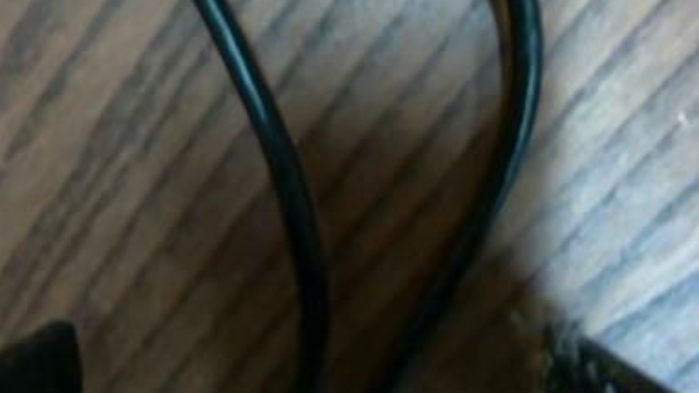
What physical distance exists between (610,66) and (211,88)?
0.06 meters

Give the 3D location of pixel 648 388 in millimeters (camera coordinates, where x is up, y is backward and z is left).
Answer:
(-24, -77, -37)

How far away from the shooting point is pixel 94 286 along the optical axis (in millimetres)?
105

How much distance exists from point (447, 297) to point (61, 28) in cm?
7.9

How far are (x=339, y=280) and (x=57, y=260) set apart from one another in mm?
51

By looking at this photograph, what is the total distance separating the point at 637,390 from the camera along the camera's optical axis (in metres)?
0.08

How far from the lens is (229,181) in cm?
10.0

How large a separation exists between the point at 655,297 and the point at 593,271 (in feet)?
0.04

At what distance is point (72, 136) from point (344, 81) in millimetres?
48

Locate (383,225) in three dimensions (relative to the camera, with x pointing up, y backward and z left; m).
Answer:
(-0.005, -0.099, -0.005)

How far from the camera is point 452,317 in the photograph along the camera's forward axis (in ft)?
0.33

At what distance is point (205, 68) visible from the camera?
9.7 centimetres

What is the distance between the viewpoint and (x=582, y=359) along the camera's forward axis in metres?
0.09

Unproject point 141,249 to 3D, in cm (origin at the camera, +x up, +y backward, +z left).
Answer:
(-0.9, -10.3, 3.6)

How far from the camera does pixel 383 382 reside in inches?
4.11

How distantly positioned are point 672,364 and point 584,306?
0.056 ft

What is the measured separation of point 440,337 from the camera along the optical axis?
102 mm

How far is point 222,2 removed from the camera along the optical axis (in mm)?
94
